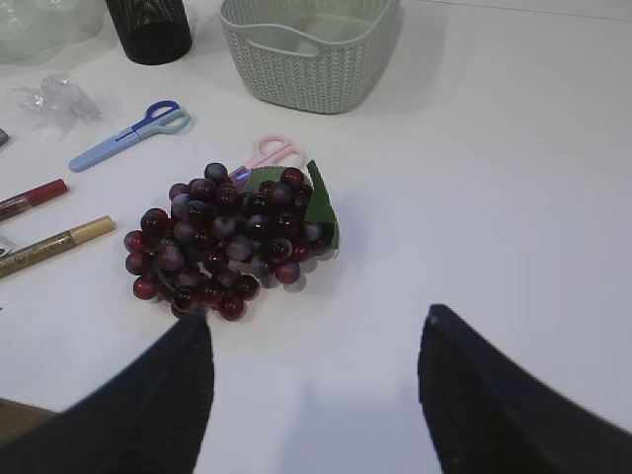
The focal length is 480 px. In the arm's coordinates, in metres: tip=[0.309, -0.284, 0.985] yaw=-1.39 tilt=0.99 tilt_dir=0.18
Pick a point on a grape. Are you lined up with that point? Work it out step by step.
Grape: at (229, 240)
Spot straight below the gripper: (307, 447)
Error right in the image ≈ -0.054 m
Error up in the image ≈ 0.129 m
Image right, in the arm's axes = (cos(yaw), sin(yaw)) = (cos(-1.39), sin(-1.39)) = (0.180, -0.984)
Image up, in the arm's axes = (-sin(yaw), cos(yaw)) = (0.984, 0.180)
Move = error right * image right + error up * image up = -0.054 * (0.180, -0.984) + 0.129 * (0.984, 0.180) = (0.117, 0.076) m
Goal = tip + move = (0.309, -0.284) + (0.117, 0.076) = (0.426, -0.208) m
Distance to move = sqrt(0.117^2 + 0.076^2) = 0.140 m
Lined up (within 0.02 m)? 0.140 >= 0.02, so no
